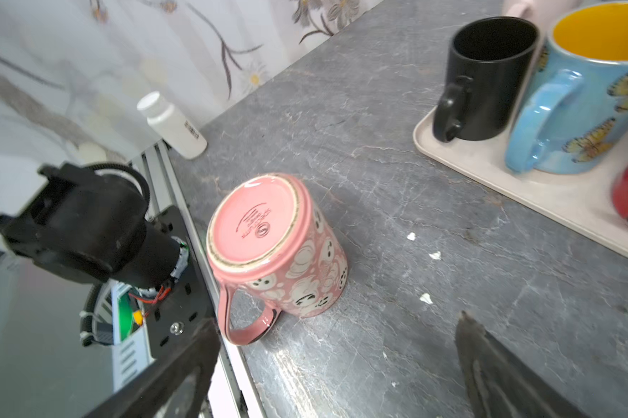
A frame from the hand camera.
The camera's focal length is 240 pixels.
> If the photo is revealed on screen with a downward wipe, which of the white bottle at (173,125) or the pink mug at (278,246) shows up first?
the white bottle
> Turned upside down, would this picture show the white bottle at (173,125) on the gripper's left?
no
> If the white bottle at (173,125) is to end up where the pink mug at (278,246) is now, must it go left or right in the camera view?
right
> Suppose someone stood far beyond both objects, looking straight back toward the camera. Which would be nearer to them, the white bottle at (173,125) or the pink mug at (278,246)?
the white bottle
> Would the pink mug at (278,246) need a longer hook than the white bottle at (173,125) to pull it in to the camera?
no
